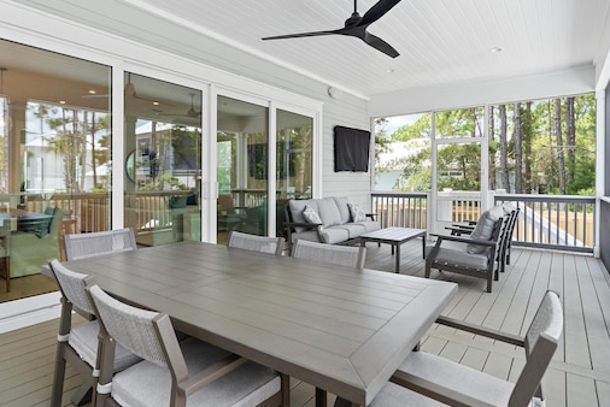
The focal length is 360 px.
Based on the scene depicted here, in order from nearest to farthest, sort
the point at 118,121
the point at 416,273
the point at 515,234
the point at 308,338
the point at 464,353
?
the point at 308,338 → the point at 464,353 → the point at 118,121 → the point at 416,273 → the point at 515,234

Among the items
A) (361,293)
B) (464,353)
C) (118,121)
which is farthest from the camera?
(118,121)

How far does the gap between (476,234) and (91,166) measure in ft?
13.3

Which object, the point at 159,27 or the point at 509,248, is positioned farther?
the point at 509,248

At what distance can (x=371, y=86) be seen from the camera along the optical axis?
678 cm

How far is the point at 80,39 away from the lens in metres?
3.05

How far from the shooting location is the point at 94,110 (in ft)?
10.8

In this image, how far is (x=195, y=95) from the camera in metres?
4.18

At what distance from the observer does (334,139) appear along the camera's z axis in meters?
6.71

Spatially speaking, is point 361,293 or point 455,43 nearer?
point 361,293

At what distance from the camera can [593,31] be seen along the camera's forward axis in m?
4.29

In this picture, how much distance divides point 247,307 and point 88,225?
2622 mm

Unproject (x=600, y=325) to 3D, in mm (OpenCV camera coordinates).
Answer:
(2439, 1002, 3124)

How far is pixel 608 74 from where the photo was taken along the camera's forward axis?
188 inches

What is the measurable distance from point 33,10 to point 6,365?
8.63 feet

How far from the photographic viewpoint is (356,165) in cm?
722

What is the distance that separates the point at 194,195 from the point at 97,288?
3.07 meters

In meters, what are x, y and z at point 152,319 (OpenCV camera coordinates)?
(-0.45, 0.34, 1.07)

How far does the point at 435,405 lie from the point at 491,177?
643 centimetres

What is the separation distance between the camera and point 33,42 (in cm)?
280

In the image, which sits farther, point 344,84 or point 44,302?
point 344,84

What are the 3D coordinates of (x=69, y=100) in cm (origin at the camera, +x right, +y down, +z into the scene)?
(-209, -92, 312)

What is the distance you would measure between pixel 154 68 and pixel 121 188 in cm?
131
